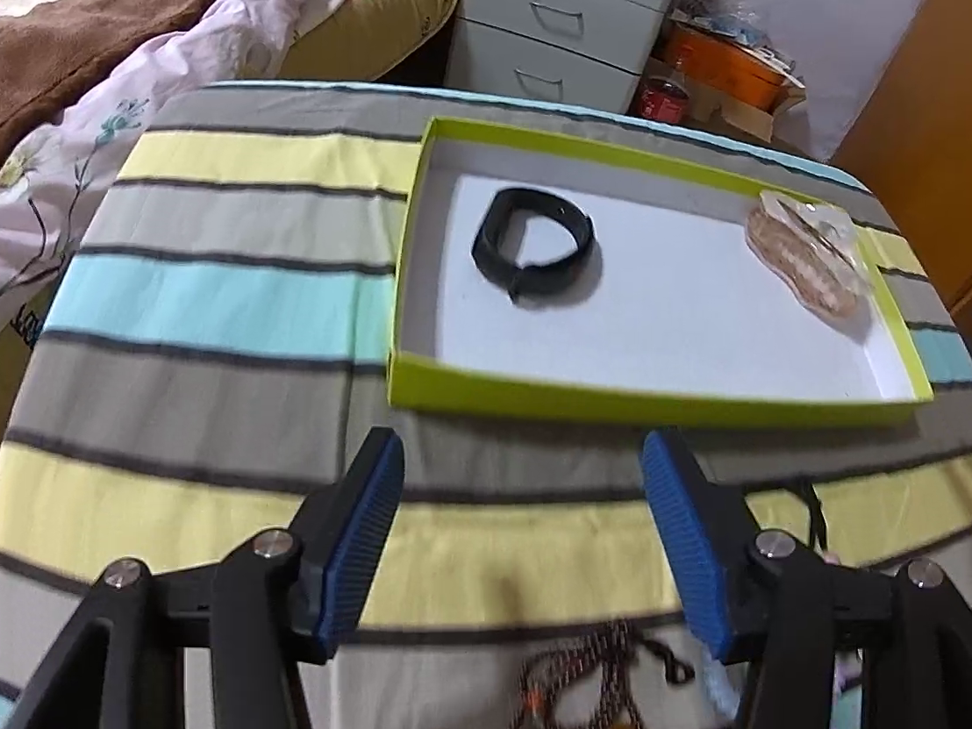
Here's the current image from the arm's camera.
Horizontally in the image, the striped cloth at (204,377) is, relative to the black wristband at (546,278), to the left.
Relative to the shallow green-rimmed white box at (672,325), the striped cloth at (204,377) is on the left in the image.
